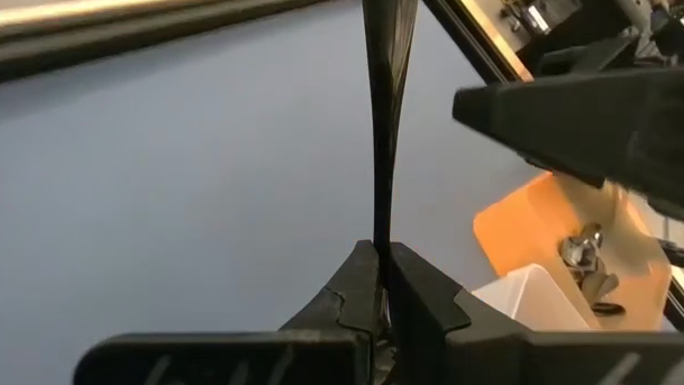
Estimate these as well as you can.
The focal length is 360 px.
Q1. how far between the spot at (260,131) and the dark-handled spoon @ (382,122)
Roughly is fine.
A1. ~195 millimetres

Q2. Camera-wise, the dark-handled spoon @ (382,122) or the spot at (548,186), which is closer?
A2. the dark-handled spoon @ (382,122)

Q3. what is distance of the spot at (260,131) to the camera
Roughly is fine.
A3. ~268 millimetres

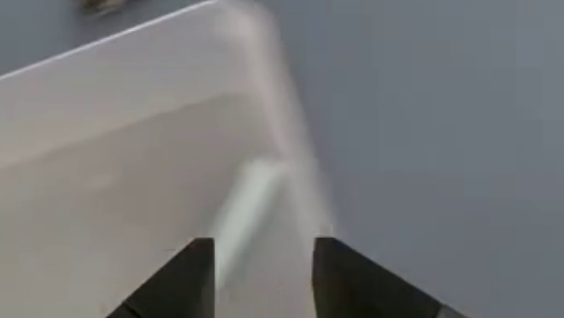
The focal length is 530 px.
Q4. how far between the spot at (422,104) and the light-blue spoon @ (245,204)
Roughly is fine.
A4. ~93 millimetres

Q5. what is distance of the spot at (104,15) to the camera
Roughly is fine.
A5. ~284 millimetres

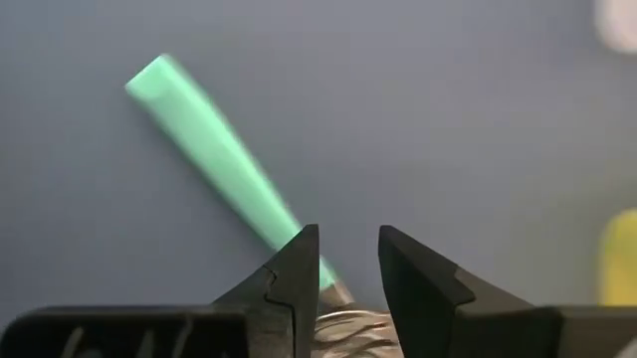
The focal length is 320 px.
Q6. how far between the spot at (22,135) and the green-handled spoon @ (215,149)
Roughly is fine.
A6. ~75 millimetres

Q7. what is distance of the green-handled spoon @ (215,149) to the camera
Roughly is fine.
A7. ~132 millimetres

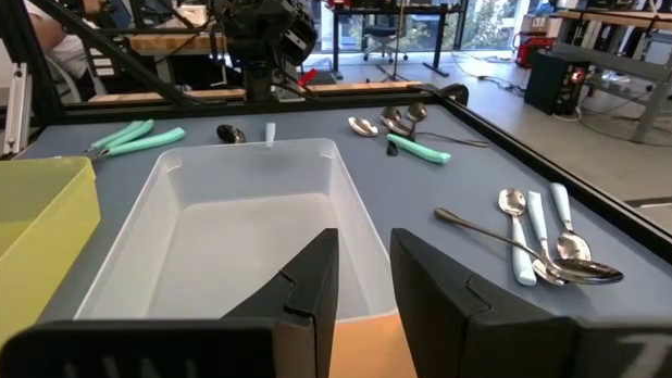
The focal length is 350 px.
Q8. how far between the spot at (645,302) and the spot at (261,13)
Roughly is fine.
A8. ~491 millimetres

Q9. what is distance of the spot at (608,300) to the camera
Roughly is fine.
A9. ~286 millimetres

